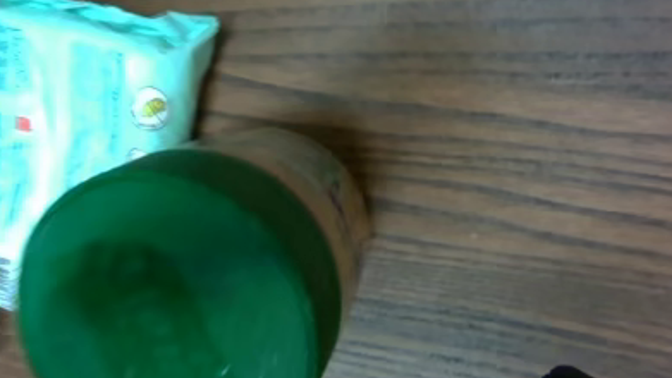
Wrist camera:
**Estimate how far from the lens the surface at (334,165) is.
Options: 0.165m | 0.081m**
0.165m

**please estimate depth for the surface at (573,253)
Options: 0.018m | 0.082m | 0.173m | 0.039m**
0.173m

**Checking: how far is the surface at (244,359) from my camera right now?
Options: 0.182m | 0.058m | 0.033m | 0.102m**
0.102m

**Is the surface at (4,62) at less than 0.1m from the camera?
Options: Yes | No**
No

